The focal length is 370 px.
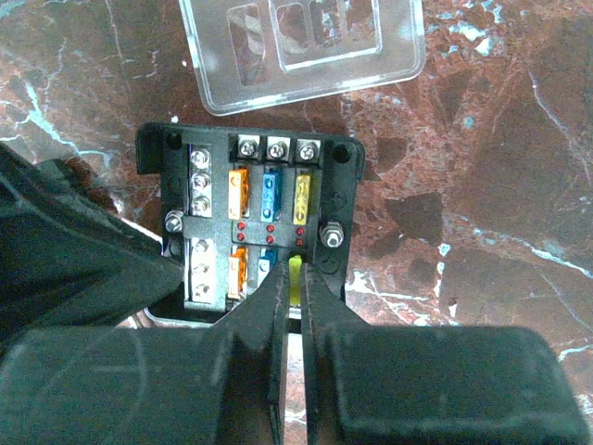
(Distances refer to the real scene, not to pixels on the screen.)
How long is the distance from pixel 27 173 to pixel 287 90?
0.305 ft

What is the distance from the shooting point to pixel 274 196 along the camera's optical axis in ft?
0.460

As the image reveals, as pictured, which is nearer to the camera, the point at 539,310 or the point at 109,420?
the point at 109,420

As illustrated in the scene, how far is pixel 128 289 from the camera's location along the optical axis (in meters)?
0.136

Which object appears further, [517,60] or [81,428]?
[517,60]

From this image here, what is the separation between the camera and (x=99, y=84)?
0.166m

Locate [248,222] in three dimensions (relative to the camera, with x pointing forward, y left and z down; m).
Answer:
(0.150, 0.021, -0.001)

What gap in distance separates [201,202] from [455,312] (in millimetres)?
133

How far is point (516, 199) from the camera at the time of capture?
16.4 centimetres

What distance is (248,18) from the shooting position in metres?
0.134

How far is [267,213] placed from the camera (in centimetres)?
14.3

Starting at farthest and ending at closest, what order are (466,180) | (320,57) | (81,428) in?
(466,180) → (320,57) → (81,428)

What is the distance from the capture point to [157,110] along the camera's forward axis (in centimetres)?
16.7

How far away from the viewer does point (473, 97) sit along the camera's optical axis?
15.4 cm

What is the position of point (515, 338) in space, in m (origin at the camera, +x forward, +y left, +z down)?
(0.033, -0.020, 0.011)

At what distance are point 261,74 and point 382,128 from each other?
0.189ft

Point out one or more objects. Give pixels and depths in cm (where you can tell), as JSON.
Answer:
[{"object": "clear lid", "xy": [301, 56]}, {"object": "fuse box", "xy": [186, 223], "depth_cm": 15.1}, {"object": "thin yellow fuse", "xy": [295, 269], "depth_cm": 13.5}]

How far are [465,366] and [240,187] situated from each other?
0.118m
